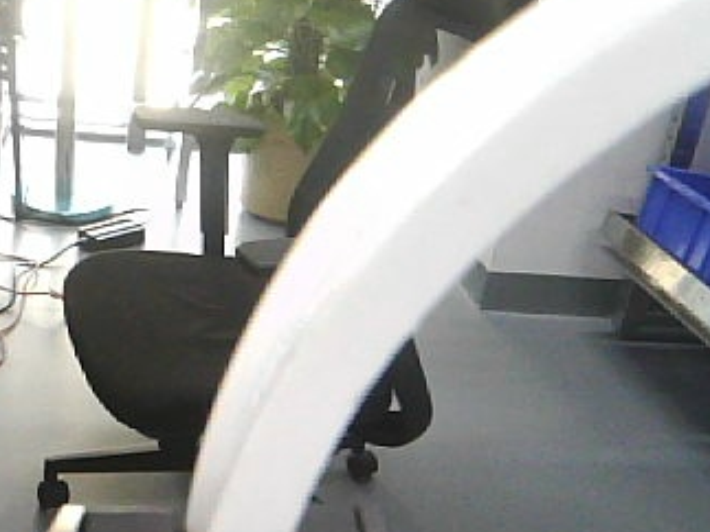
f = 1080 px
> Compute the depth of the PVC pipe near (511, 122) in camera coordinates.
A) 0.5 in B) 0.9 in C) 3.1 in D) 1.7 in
C
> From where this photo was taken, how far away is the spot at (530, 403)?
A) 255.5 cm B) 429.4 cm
A
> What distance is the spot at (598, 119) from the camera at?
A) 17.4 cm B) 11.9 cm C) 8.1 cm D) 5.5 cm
C
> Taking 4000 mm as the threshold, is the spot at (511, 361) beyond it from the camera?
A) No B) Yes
A
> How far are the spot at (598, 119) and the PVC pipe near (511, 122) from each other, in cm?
0.7 cm.
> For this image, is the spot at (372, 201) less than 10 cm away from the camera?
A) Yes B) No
A
